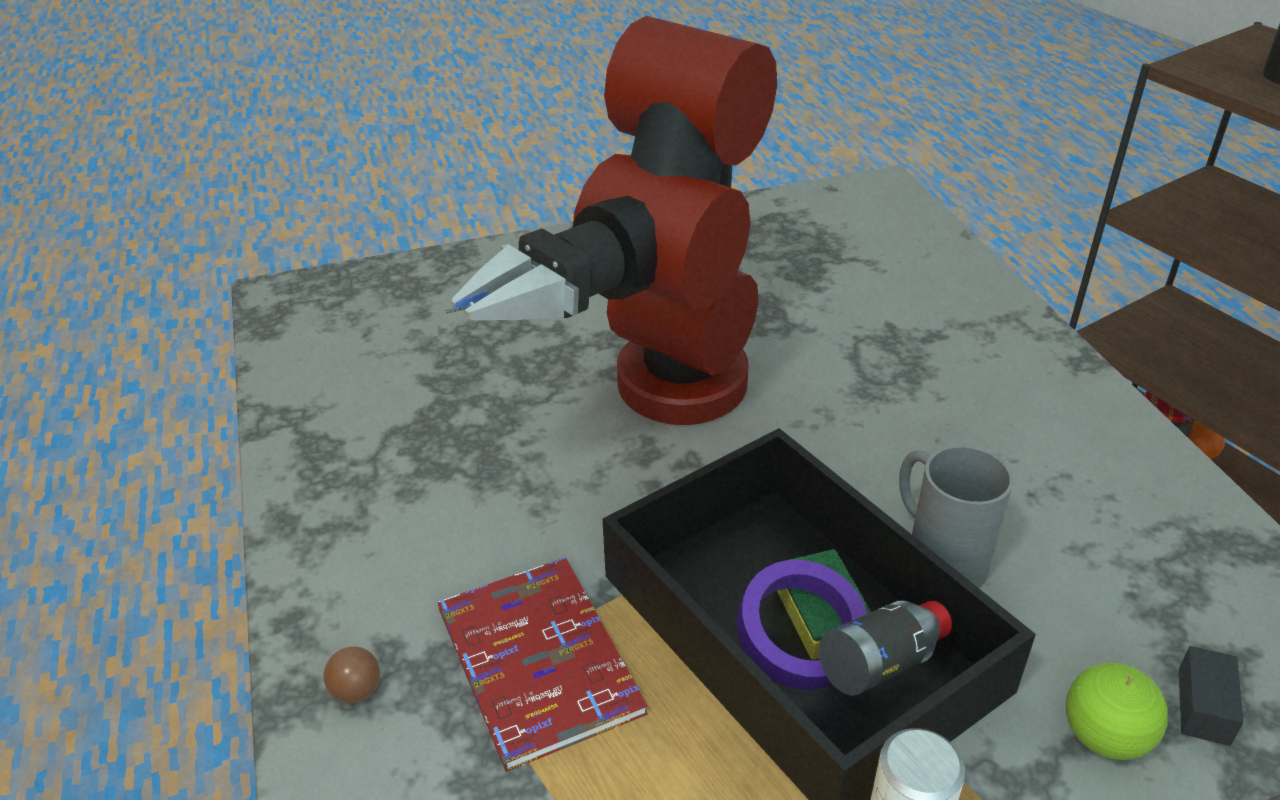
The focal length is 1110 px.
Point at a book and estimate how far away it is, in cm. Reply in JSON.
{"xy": [540, 663], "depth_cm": 91.8}
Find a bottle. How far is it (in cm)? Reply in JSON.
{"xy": [882, 644], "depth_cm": 82.1}
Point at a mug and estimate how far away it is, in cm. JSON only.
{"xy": [955, 518], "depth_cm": 92.6}
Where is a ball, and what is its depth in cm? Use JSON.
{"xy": [351, 674], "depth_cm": 87.9}
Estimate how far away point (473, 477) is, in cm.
110.9
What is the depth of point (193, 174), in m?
3.227
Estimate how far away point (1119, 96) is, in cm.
351.7
